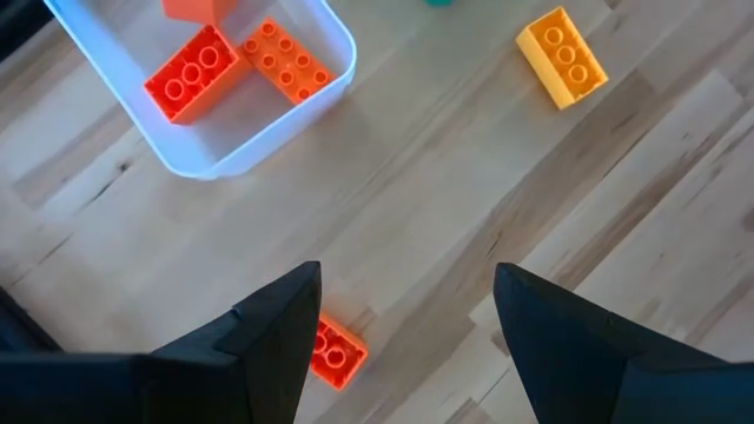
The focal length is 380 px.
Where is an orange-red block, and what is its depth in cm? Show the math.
Location: (338, 352)
Edges: (315, 375), (347, 330)
Apparent size = sqrt((347 - 315)^2 + (375 - 330)^2) = 55 px
Real size ≈ 3.6 cm
Depth = focal length * real size / apparent size = 380 * 3.6 / 55 = 24.9 cm
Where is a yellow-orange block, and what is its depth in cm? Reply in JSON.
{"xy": [564, 54], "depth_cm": 27.6}
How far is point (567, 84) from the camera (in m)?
0.276
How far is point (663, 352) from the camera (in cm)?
6.0
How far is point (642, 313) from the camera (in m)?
0.289
